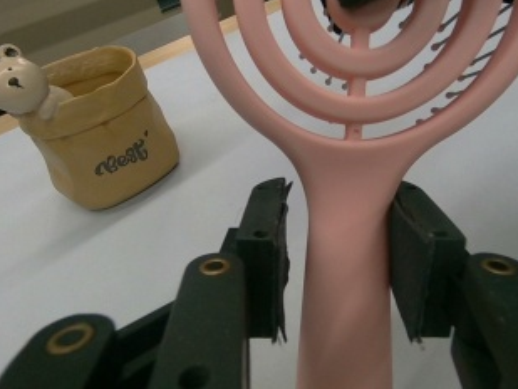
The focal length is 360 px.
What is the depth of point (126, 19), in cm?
130.7
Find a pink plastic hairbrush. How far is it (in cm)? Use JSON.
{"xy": [352, 166], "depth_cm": 7.8}
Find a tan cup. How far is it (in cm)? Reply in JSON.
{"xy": [106, 141], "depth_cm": 21.3}
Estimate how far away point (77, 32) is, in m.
1.23
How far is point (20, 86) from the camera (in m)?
0.17
